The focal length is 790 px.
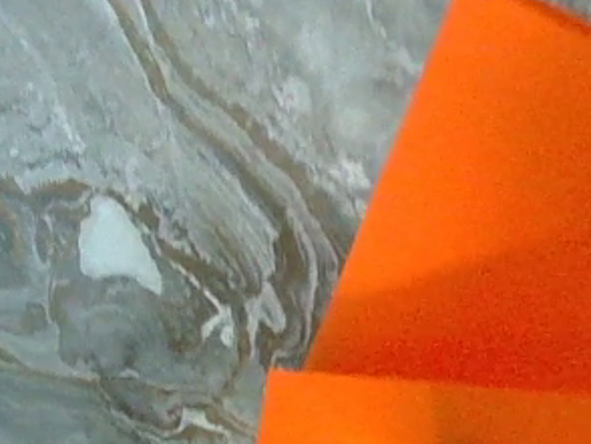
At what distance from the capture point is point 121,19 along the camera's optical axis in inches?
5.54

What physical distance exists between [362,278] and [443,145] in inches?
1.07

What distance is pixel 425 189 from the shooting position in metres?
0.102

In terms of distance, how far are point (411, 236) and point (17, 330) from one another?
0.366ft

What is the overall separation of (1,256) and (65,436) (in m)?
0.042

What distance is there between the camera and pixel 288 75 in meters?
0.123

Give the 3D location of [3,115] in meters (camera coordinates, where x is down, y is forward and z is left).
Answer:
(-0.021, 0.166, 0.057)

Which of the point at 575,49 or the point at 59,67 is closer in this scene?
the point at 575,49

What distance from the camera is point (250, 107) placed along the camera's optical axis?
0.130m

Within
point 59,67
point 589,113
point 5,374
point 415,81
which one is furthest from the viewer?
point 5,374

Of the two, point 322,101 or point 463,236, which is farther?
point 322,101

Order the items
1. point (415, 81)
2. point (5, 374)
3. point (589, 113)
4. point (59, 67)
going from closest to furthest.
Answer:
point (589, 113)
point (415, 81)
point (59, 67)
point (5, 374)

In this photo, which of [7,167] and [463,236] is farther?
[7,167]

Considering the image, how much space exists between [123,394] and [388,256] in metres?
0.082

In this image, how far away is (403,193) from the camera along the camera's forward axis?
0.106 metres

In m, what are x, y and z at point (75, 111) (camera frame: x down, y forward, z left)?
(-0.021, 0.154, 0.040)

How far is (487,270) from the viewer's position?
0.096 meters

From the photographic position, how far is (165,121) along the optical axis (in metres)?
0.141

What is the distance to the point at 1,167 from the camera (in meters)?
0.171

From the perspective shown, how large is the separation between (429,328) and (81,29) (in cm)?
8.4

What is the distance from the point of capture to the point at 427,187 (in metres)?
0.101

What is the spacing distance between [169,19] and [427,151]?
0.184 ft

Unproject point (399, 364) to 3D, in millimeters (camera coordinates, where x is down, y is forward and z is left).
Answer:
(21, 116, -15)
